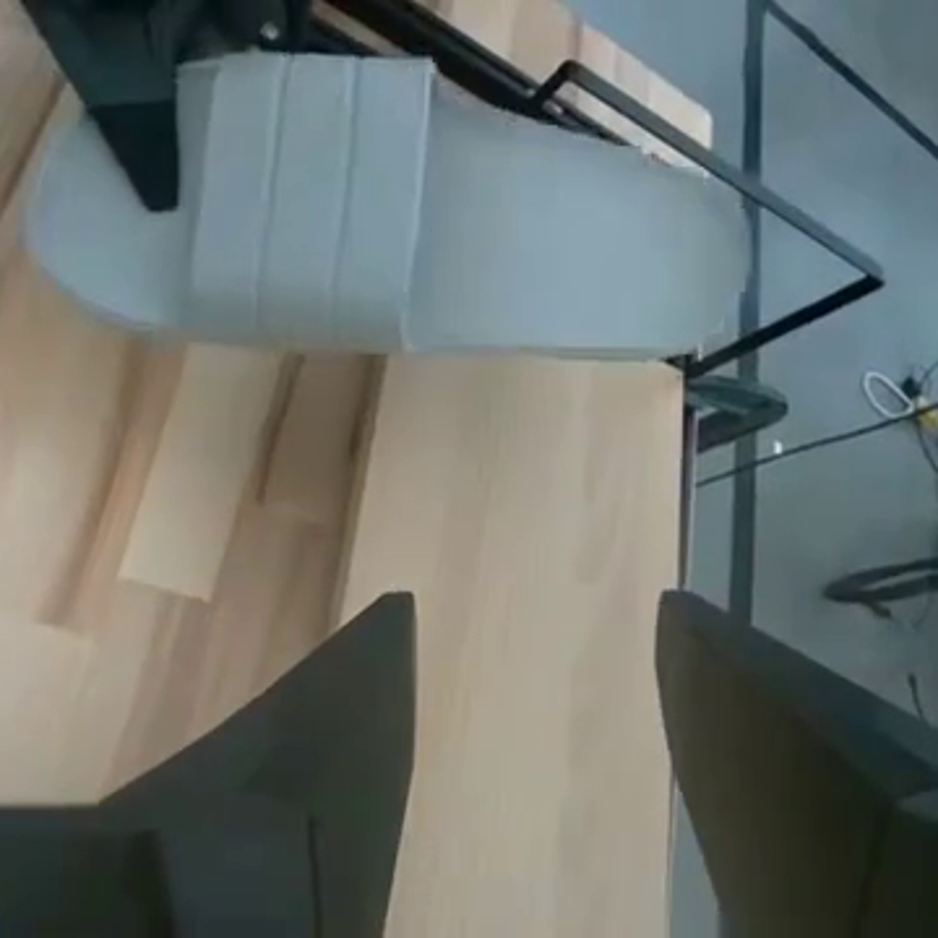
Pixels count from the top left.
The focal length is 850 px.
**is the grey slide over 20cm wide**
no

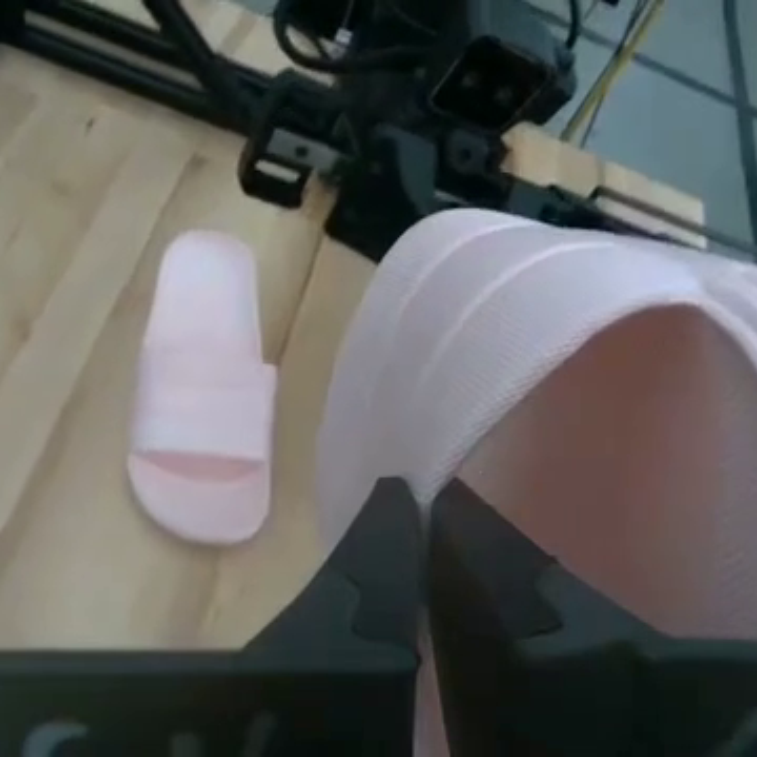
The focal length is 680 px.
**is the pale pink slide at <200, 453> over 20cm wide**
no

